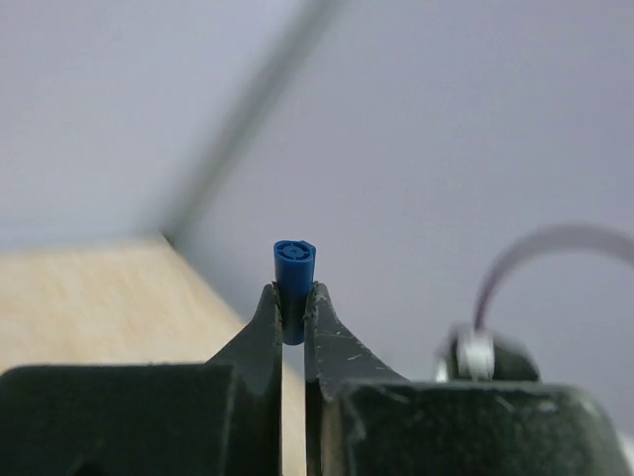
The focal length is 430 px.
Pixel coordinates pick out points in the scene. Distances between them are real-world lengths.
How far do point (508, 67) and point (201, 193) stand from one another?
593 millimetres

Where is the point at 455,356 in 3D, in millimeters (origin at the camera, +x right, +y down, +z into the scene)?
(108, 93, 341)

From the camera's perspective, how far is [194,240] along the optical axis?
2.967 feet

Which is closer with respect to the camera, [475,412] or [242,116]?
[475,412]

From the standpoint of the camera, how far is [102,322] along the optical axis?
567 mm

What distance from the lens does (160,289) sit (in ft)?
2.33

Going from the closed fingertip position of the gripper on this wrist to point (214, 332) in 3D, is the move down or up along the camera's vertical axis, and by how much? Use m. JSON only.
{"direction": "down", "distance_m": 0.138}

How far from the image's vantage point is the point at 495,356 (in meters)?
0.34

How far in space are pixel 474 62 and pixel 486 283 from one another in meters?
0.35

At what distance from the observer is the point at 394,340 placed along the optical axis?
0.76 m

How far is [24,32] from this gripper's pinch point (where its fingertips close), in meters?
0.46

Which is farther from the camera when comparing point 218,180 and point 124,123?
point 218,180

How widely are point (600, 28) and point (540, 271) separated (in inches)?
14.03

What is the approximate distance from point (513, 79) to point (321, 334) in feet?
2.28

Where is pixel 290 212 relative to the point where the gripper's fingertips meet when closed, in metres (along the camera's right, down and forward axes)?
(-0.045, -0.067, 0.667)

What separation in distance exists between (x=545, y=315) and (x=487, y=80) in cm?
37.5

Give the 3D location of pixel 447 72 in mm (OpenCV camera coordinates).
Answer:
(210, -267, 700)

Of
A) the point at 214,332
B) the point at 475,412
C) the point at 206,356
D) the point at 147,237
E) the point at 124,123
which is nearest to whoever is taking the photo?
the point at 475,412

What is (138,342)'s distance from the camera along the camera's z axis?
57.9cm

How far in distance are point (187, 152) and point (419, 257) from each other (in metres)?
0.45

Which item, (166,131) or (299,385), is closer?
(166,131)

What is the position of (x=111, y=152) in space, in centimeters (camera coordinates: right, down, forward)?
(-30.5, -12.7, 61.9)

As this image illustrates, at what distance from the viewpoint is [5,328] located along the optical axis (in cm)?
46.6

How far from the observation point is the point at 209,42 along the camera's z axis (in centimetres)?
63.4

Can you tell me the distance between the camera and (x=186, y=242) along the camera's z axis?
907 millimetres

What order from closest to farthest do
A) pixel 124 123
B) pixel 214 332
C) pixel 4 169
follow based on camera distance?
pixel 4 169, pixel 124 123, pixel 214 332

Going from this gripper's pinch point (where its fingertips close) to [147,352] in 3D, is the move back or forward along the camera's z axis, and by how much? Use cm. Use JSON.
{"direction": "forward", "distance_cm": 42.7}
